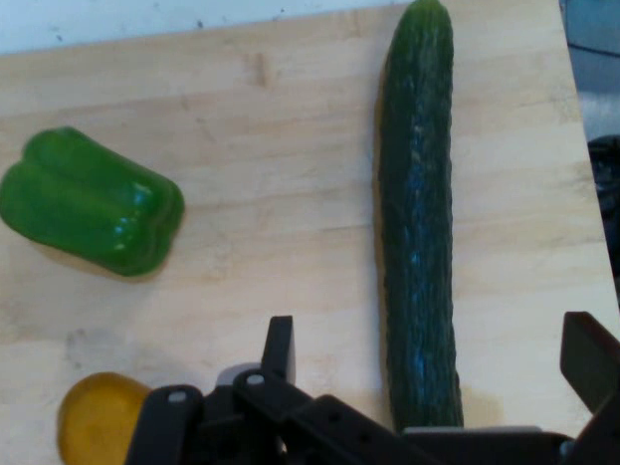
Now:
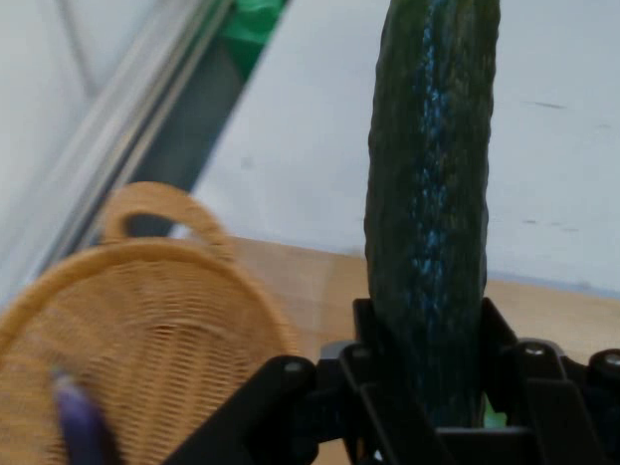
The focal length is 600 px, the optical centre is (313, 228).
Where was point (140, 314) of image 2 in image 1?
out of view
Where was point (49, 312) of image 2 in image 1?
out of view
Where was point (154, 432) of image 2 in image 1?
out of view
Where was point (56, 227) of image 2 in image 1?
out of view
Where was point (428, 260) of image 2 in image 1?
moved
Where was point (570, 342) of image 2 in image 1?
[191, 87]
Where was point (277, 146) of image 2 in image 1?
out of view
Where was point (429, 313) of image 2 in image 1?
moved
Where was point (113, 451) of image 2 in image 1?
out of view
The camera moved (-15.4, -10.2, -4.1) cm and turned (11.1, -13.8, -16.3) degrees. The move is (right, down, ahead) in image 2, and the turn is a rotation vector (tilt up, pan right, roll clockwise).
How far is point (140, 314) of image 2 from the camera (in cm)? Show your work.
Match in image 1: out of view, so can't triangulate
Depth by eye ≈ 50.4 cm
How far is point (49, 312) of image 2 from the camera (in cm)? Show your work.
Match in image 1: out of view, so can't triangulate
Depth by eye ≈ 48.6 cm
